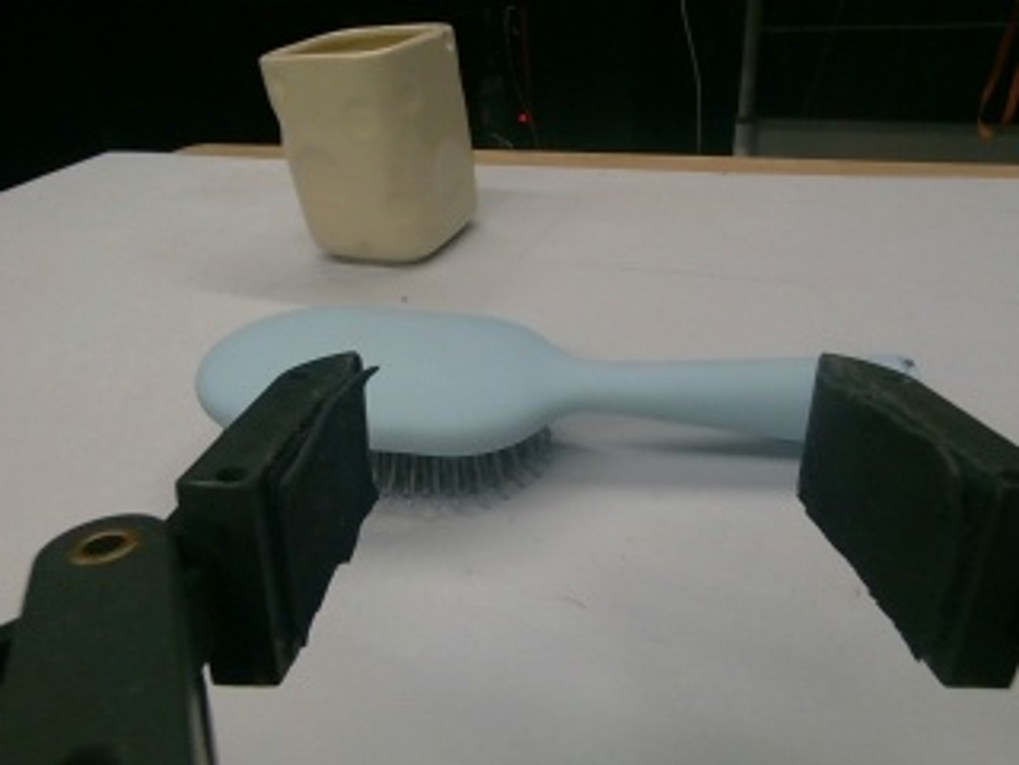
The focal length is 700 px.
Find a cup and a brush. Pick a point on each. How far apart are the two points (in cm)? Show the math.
Cup: pixel (361, 84), depth ≈ 31.4 cm
Brush: pixel (472, 387), depth ≈ 20.5 cm
Gap across the image ≈ 14.9 cm
Depth gap = 31.4 - 20.5 = 10.9 cm
Distance = sqrt(gap across the image^2 + depth gap^2) = sqrt(14.9^2 + 10.9^2) = 18.5 cm
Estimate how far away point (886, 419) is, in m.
0.08
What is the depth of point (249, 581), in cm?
7.0
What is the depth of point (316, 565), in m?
0.08
